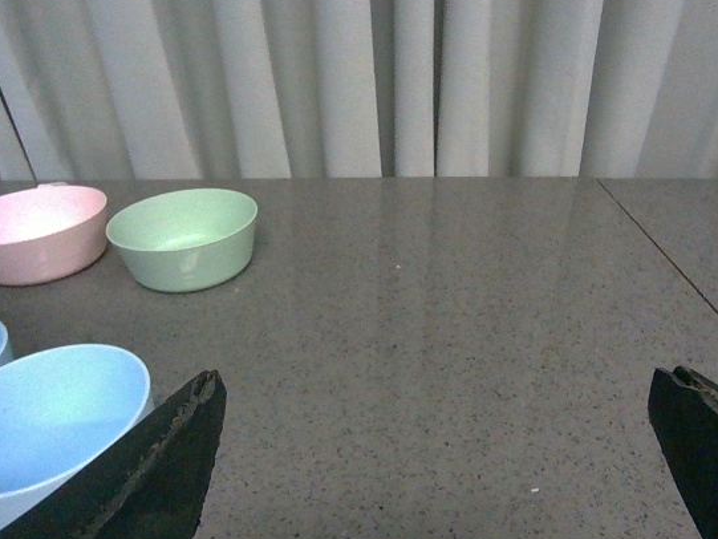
How far away from the viewer does the surface at <575, 364> sit, in centimetres? Just the number.
=> 33.1
What is the distance between the camera and the surface at <611, 306>, in centimetres? Just the number.
=> 38.6
Find the white curtain and give the pixel.
=> <380, 57>
